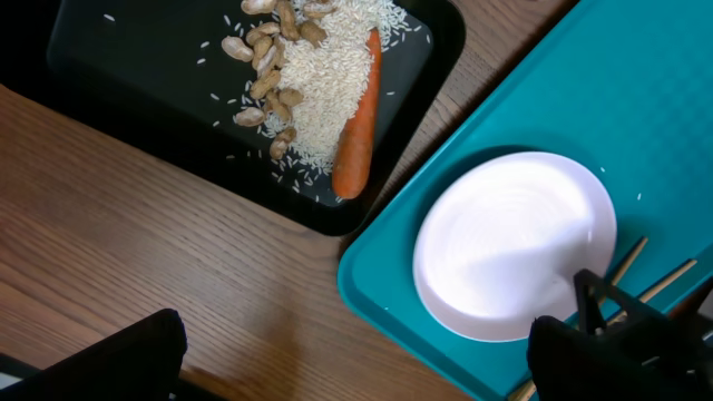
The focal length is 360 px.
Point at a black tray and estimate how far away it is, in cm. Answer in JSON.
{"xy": [109, 71], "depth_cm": 26.4}
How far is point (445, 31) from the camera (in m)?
0.265
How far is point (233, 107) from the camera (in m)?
0.280
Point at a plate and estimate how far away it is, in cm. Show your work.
Position in the image: (518, 228)
Edges: (448, 328), (578, 164)
Apparent size = sqrt((578 - 448)^2 + (328 - 164)^2) = 209 px
Real size: about 19.1 cm
Depth = focal length * real size / apparent size = 360 * 19.1 / 209 = 32.9 cm
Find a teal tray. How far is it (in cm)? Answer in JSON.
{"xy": [603, 100], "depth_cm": 30.6}
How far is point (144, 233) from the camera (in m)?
0.307
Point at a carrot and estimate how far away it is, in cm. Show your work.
Position in the image: (352, 160)
Edges: (346, 199), (376, 29)
Apparent size = sqrt((376 - 346)^2 + (199 - 29)^2) = 173 px
Real size: about 12.9 cm
Depth = focal length * real size / apparent size = 360 * 12.9 / 173 = 26.8 cm
